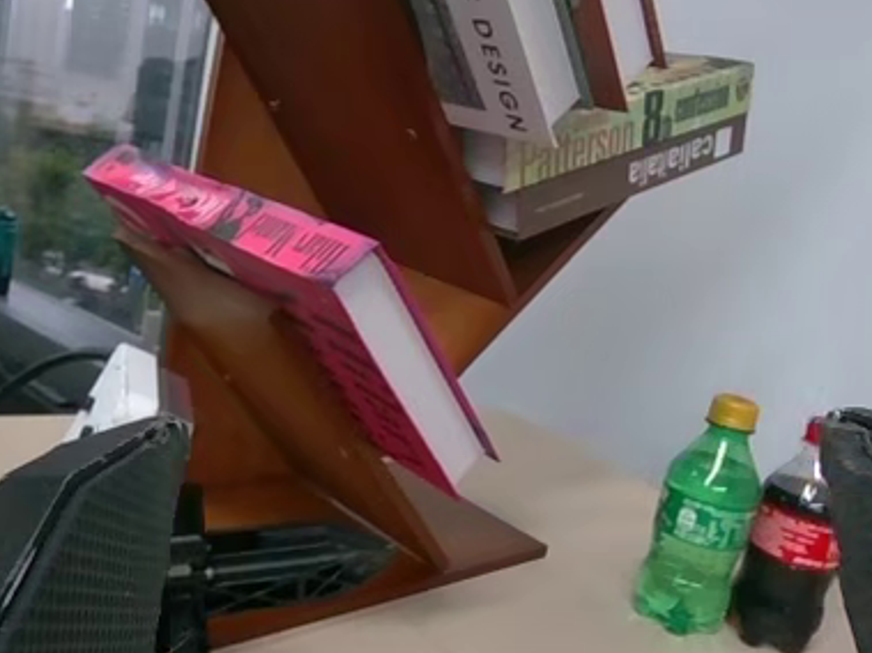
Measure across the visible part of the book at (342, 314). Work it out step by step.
Real size ≈ 20.9 cm
Opposite edges: (181, 169), (493, 449)
Size in pixels = √((493 − 181)² + (449 − 169)²) = 419 px
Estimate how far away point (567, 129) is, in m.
0.48
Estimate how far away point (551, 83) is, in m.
0.40
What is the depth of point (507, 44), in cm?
38.8
